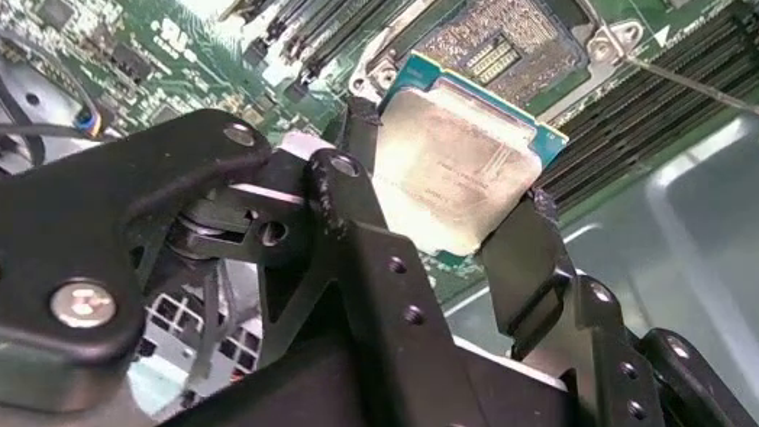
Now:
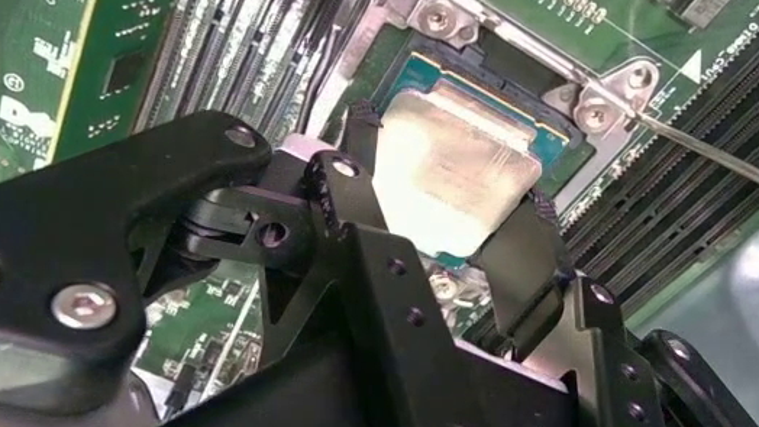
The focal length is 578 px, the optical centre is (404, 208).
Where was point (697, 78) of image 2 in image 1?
[662, 44]
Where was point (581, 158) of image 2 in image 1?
[579, 80]
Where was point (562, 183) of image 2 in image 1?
[558, 96]
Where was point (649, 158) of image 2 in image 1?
[621, 89]
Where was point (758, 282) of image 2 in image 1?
[663, 191]
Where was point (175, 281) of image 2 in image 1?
on the gripper
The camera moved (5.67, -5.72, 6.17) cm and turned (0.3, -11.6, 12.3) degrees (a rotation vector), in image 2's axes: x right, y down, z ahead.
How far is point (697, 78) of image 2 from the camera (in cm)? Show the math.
Match in image 1: (662, 44)
Lens distortion: small
Without the rotation = (662, 44) rotated by (-0.3, 11.6, -12.3) degrees = (769, -42)
Shift in y = -42 - 78 = -120 px
Pixels from centre = -42 - 208 = -250 px
Depth = (focal length * move down - pixels from centre * move ahead) / shift = (578 * (-5.72) - (-250) * 6.17) / (-120) = (-3306.16 - (-1542.5)) / (-120) = -1763.66 / (-120) = 14.7 cm
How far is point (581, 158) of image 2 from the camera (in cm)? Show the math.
Match in image 1: (579, 80)
Lens distortion: small
Without the rotation = (579, 80) rotated by (-0.3, 11.6, -12.3) degrees = (681, 22)
Shift in y = 22 - 158 = -136 px
Pixels from centre = 22 - 208 = -186 px
Depth = (focal length * move down - pixels from centre * move ahead) / shift = (578 * (-5.72) - (-186) * 6.17) / (-136) = (-3306.16 - (-1147.62)) / (-136) = -2158.54 / (-136) = 15.9 cm
